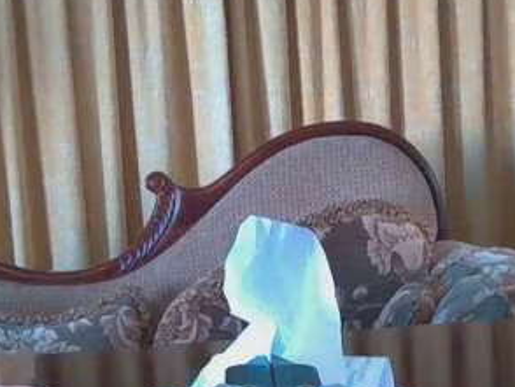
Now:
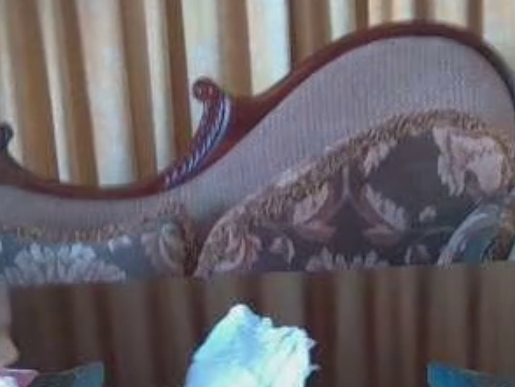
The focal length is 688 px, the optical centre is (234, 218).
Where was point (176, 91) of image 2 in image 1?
[127, 183]
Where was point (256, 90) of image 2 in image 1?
[203, 182]
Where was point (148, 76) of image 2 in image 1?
[101, 168]
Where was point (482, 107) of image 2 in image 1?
[404, 197]
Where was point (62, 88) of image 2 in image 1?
[20, 180]
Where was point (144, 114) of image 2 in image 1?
[98, 204]
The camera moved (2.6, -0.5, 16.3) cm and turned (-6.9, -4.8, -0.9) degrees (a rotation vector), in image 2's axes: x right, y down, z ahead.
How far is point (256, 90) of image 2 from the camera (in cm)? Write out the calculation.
Match in image 1: (203, 182)
Lens distortion: small
With the camera's turn undone = (203, 182) rotated by (6.9, 4.8, 0.9) degrees = (262, 98)
Disparity in y = 98 - 90 = 8 px, too small to triangulate
Depth by eye ≈ 224.3 cm
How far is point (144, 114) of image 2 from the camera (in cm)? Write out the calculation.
Match in image 1: (98, 204)
Lens distortion: small
With the camera's turn undone = (98, 204) rotated by (6.9, 4.8, 0.9) degrees = (157, 119)
Disparity in x = 157 - 144 = 13 px
Pixels from centre = 157 - 234 = -77 px
Depth = (focal length · move right - pixels from centre · move ahead) / disparity = (688 · 2.6 - (-77) · 16.3) / 13 = (1788.8 - (-1255.1)) / 13 = 3043.9 / 13 = 234.1 cm
